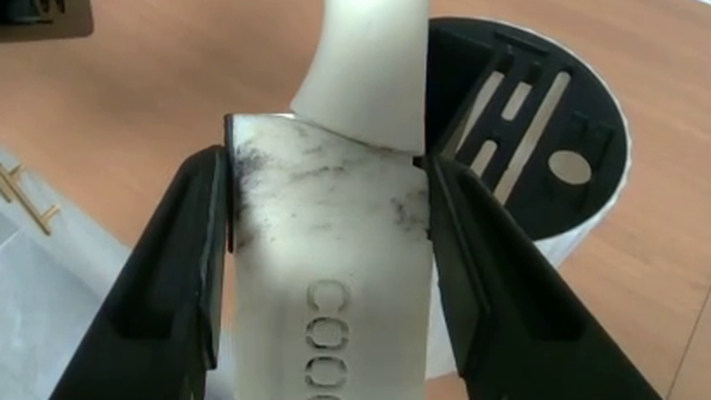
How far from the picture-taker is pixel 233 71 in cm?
59.8

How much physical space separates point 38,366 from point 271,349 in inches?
53.02

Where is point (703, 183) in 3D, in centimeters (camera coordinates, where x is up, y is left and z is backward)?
(1.6, -31.2, -55.0)

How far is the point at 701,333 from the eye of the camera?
1.522 feet

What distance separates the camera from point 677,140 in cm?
57.8

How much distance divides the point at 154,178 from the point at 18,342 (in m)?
1.026

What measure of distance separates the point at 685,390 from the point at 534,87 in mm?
273

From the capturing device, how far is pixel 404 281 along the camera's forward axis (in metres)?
0.142

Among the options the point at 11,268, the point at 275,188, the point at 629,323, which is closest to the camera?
the point at 275,188

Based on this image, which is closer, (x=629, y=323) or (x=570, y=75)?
(x=570, y=75)

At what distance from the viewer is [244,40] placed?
630 mm

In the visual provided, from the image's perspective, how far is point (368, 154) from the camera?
14.1 cm

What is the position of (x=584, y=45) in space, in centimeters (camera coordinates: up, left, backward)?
(16.9, -24.6, -64.4)

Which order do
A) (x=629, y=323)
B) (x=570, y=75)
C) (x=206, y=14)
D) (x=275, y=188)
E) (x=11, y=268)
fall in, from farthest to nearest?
(x=11, y=268)
(x=206, y=14)
(x=629, y=323)
(x=570, y=75)
(x=275, y=188)

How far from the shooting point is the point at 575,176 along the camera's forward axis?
28.5 centimetres

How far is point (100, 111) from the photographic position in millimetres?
553

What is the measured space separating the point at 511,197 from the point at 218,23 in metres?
0.484

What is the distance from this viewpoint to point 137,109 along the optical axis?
1.827 ft

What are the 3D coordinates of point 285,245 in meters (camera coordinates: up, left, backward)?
(-0.011, 0.018, -0.139)

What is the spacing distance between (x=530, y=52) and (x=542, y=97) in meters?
0.028

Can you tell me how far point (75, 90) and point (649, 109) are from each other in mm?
589

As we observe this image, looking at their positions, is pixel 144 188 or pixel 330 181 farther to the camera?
pixel 144 188
